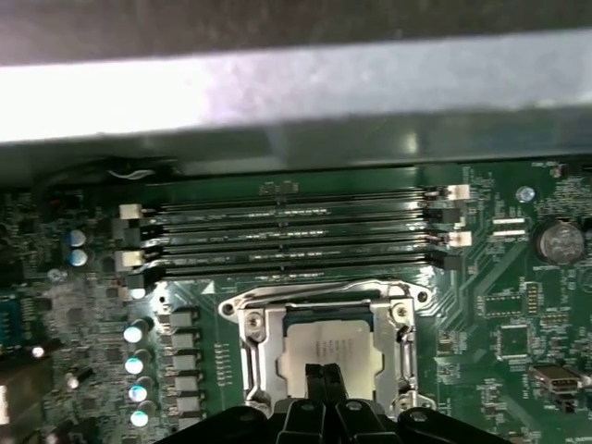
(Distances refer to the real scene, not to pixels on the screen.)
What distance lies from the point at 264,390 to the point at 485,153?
0.150 m

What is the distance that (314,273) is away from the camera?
6.91 inches

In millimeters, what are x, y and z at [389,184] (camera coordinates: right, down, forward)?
(45, -20, 174)

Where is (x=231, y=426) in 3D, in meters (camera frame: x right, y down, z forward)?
(-0.016, 0.051, 0.093)

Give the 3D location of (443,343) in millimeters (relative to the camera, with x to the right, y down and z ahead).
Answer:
(73, 57, 179)

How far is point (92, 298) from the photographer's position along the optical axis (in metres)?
0.177

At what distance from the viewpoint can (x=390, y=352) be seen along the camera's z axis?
0.566 feet

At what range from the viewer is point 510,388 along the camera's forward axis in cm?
18.2

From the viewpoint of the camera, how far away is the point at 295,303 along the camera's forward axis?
174 mm

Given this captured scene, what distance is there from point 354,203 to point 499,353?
0.105 m

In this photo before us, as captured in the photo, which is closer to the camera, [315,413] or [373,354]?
[315,413]

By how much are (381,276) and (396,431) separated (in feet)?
0.287

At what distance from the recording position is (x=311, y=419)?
0.098 meters

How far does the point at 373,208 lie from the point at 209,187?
7.8cm

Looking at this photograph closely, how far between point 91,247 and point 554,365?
0.769 ft

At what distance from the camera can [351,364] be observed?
172 mm

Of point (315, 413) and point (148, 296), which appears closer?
point (315, 413)

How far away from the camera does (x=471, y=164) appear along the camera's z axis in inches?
6.85

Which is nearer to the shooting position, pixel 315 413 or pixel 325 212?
pixel 315 413

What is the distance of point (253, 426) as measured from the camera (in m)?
0.094

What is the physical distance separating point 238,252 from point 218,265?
0.037 feet
